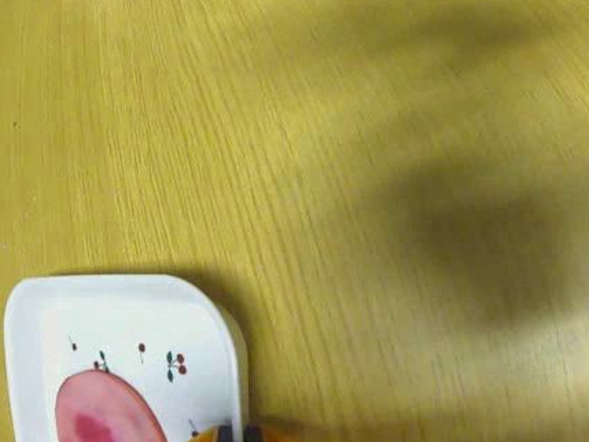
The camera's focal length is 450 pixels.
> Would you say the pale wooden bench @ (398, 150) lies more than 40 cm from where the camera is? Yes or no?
No.
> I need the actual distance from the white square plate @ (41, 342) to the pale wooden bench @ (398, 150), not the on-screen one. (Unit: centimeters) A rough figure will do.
20 cm.
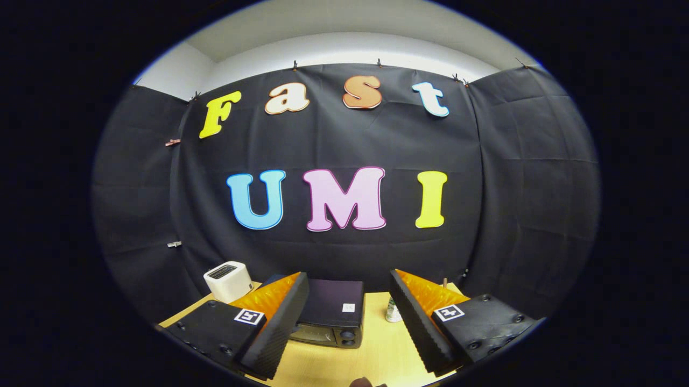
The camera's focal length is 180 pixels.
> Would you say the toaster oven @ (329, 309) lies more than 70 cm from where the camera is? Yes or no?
No.
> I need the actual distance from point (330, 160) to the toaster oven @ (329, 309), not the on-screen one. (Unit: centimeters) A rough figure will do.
65 cm.
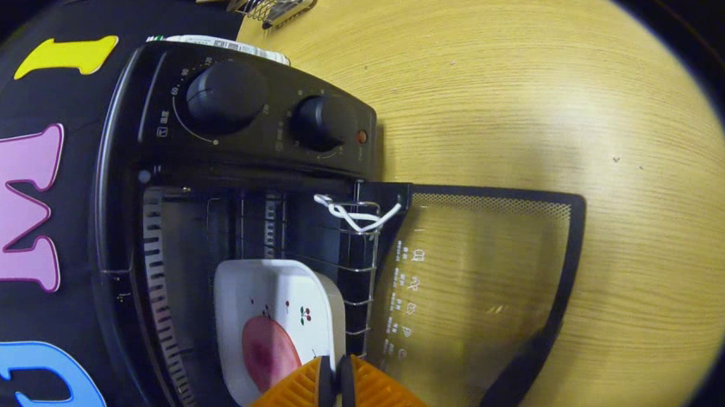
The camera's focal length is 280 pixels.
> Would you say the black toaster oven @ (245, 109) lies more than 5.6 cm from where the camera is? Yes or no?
Yes.
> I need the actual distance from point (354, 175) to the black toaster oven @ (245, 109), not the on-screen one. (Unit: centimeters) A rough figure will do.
9 cm.
